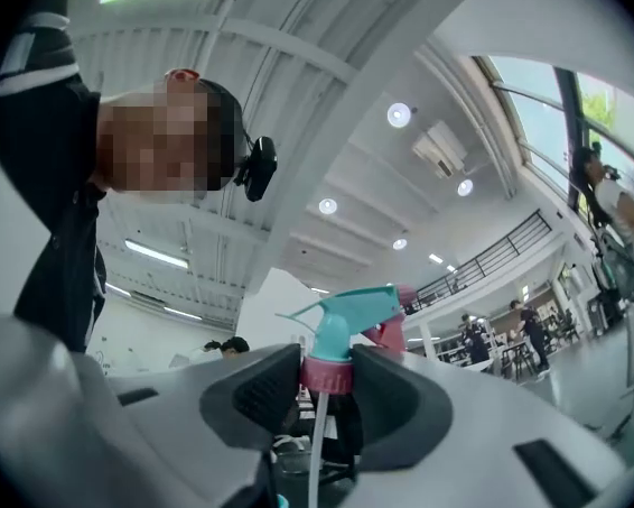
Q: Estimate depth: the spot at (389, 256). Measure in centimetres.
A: 666.9 centimetres
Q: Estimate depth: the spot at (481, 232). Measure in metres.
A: 3.987 metres
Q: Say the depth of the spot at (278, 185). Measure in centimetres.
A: 172.1 centimetres
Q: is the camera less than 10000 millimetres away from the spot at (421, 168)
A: Yes
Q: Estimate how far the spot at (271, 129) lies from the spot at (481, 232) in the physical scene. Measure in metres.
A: 6.139 metres
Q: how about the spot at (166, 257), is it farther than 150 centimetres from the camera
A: Yes
